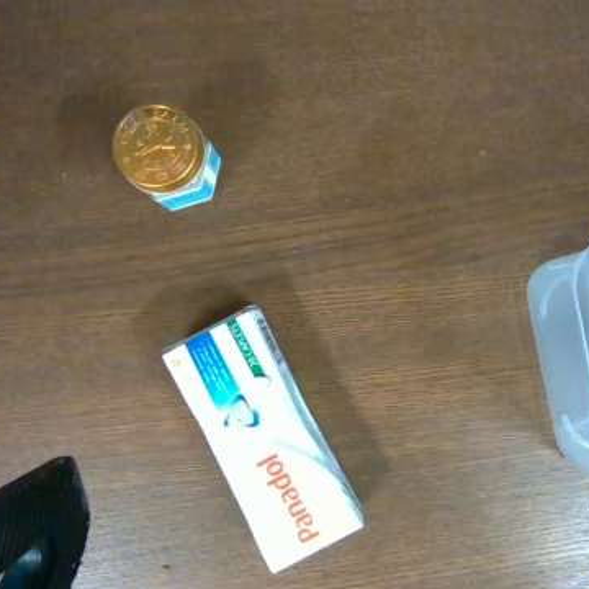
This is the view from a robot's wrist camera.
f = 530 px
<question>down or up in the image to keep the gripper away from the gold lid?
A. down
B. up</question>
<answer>A</answer>
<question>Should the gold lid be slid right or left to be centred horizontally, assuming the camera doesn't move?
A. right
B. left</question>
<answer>A</answer>
